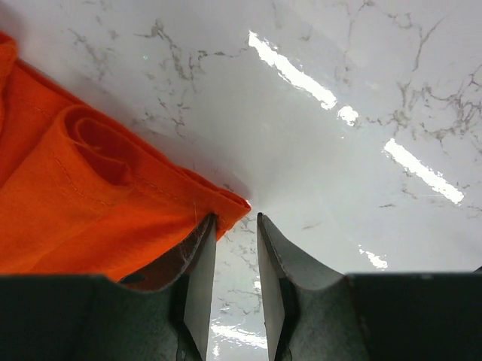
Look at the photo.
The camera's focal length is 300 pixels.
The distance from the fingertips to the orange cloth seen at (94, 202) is 66 millimetres.
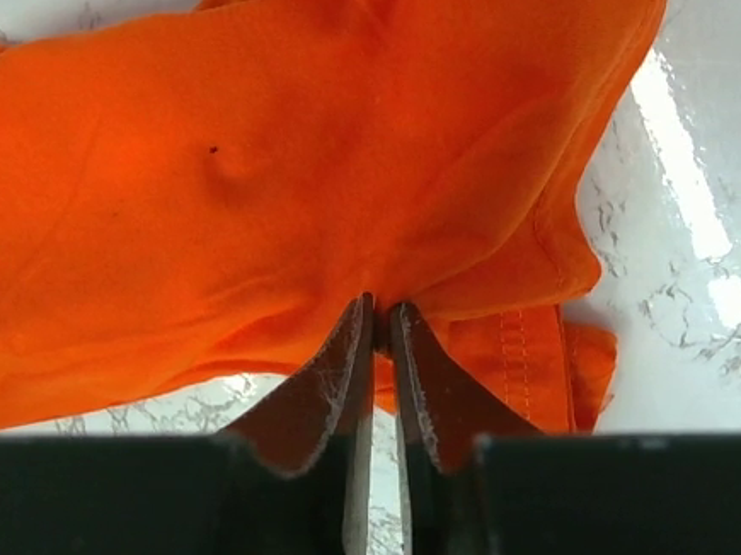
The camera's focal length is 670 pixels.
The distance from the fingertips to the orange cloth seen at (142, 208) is 93 millimetres.
